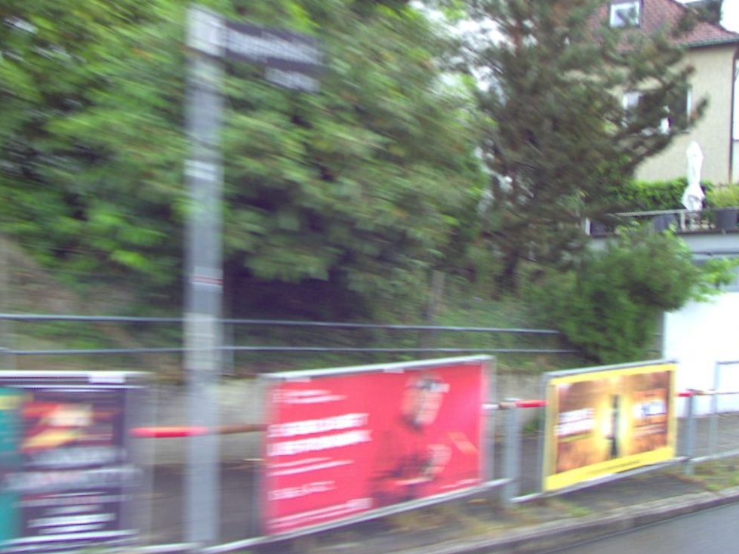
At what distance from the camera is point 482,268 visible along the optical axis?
1054cm

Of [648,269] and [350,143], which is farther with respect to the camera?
[648,269]

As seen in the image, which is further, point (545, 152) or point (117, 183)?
point (545, 152)

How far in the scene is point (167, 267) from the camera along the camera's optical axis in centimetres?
576

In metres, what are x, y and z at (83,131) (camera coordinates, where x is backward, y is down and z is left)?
(-5.94, -1.14, 2.33)

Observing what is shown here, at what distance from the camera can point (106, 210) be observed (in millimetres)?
5761

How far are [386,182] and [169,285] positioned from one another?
196 centimetres

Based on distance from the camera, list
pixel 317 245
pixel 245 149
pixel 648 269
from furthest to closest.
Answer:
pixel 648 269 > pixel 317 245 > pixel 245 149

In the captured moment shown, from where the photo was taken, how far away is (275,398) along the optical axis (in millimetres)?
4094

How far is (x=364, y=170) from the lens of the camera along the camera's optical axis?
6.01 metres

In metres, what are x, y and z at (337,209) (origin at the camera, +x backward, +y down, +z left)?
(-5.62, -0.48, 0.25)

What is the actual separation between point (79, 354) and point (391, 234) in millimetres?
2787

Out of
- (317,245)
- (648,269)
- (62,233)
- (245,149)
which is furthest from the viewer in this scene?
(648,269)

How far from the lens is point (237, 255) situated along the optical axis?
6.29 metres

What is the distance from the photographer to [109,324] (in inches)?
225

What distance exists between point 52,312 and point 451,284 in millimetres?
5301

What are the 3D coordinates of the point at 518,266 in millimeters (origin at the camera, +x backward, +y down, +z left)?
(-10745, -133, -2037)

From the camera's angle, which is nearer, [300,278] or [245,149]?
[245,149]

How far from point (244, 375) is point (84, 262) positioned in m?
1.89

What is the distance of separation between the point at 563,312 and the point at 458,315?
1237mm

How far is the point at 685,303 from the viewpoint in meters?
10.9

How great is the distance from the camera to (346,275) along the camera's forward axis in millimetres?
6420

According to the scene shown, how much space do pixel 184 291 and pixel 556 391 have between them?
3.17 m
